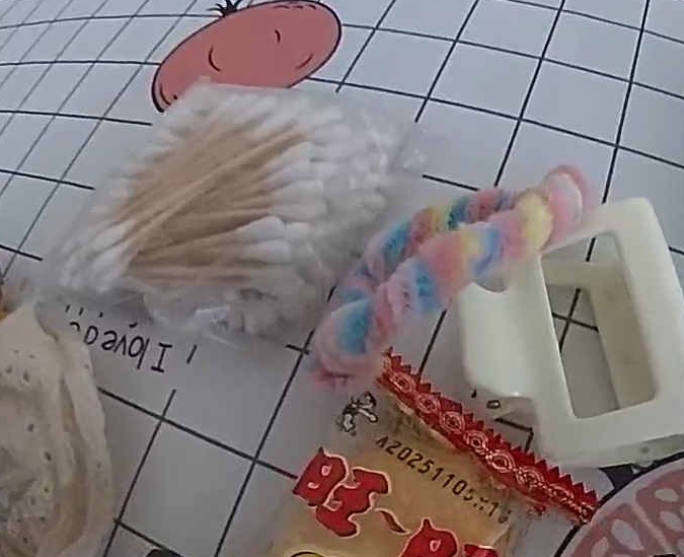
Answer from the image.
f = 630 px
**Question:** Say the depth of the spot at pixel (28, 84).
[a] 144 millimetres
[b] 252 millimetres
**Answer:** b

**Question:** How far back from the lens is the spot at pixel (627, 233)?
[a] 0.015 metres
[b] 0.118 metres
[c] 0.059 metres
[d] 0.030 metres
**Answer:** b

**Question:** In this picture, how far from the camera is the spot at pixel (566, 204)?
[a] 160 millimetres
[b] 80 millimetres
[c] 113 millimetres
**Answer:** c

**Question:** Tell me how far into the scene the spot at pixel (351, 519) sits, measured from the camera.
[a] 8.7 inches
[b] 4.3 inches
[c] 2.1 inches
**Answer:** b

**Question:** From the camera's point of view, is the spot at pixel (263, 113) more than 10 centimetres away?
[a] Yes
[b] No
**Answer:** a

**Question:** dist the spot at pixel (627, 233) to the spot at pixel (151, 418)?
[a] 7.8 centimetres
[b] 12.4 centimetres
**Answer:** b

